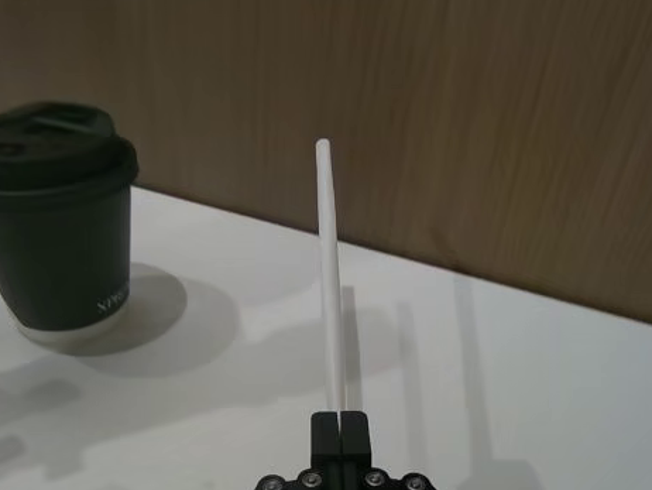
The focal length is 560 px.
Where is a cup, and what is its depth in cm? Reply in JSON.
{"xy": [38, 175], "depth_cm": 23.7}
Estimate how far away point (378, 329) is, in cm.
33.1
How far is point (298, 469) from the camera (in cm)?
24.5
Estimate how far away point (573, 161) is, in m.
0.325
